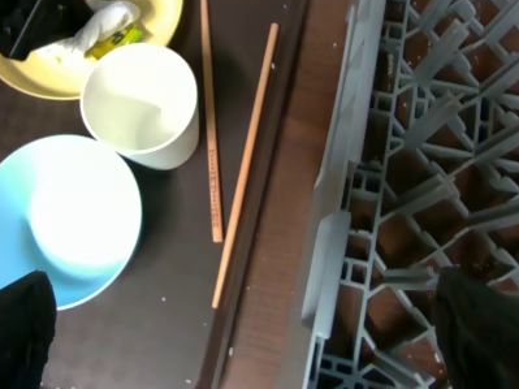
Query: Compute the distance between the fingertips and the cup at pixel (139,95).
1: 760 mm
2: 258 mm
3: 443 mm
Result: 2
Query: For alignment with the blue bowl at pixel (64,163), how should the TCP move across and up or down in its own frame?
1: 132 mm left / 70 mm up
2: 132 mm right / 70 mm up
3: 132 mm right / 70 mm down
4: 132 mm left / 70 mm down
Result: 4
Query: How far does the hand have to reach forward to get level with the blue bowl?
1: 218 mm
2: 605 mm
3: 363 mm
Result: 1
